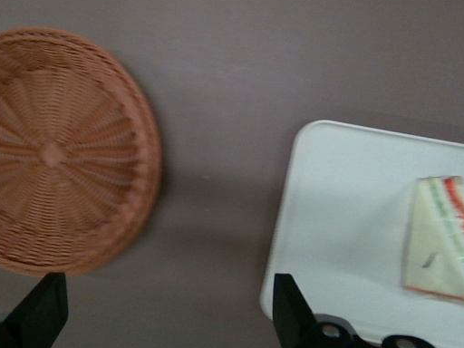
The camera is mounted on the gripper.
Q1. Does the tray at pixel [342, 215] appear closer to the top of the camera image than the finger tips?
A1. Yes.

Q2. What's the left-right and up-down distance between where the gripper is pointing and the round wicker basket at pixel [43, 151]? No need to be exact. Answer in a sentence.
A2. The offset is 19 cm to the left and 2 cm up.

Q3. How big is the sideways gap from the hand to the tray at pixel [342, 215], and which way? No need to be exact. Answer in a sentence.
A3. It comes to 19 cm to the right.

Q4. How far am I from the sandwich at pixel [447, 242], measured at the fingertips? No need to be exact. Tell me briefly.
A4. Looks like 34 cm.

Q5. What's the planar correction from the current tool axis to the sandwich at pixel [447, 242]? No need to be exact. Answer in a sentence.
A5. The in-plane displacement from the gripper axis to the sandwich at pixel [447, 242] amounts to 27 cm to the right and 6 cm down.

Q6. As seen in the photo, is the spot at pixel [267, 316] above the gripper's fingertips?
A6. No.

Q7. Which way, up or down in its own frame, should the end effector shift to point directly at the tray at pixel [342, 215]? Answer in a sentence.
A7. To aim directly at the tray at pixel [342, 215], the end effector must shift, in its own frame, down.

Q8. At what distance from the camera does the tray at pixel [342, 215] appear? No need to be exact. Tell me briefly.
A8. 44 cm or so.

